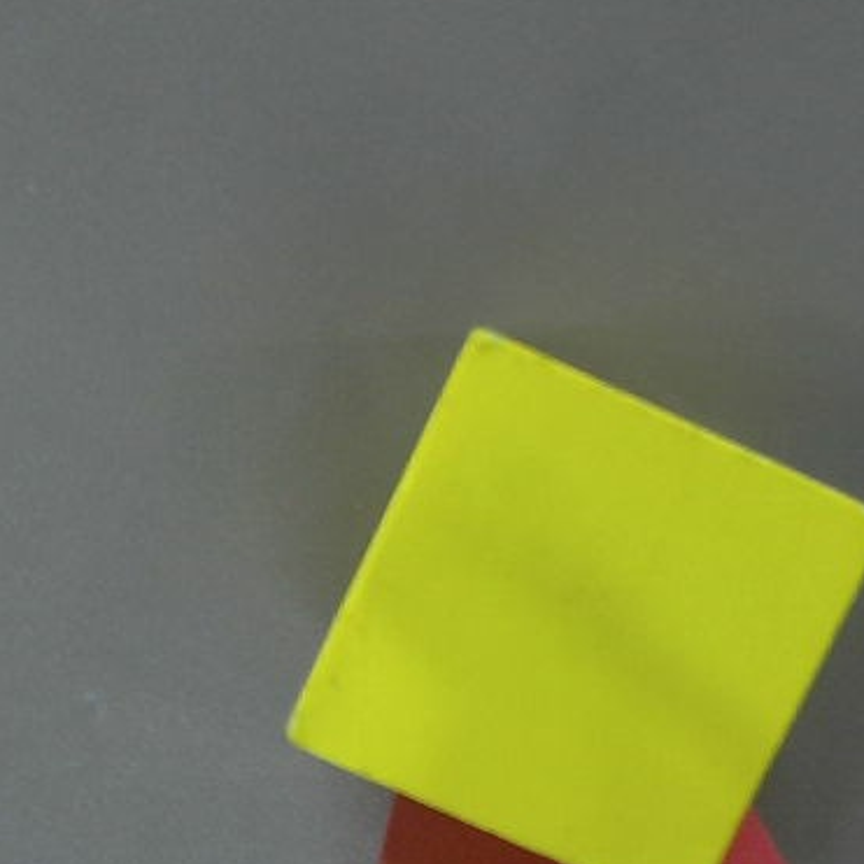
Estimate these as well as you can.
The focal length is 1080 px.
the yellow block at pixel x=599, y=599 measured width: 5.0 cm
